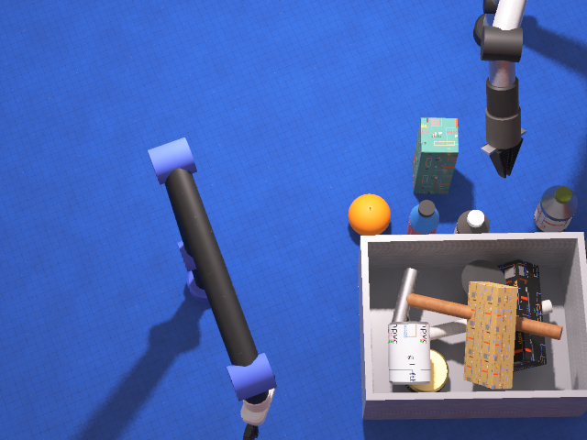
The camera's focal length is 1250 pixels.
The estimated depth of the bottle seen at <423, 219> from the camera is 7.5 feet.
The distance from the camera to the box seen at <491, 335> is 7.1 feet.
From the viewpoint of this photo, the can seen at <409, 352> is 7.2 feet away.
Measured from the camera, the spot at pixel <210, 323> is 7.8 feet away.
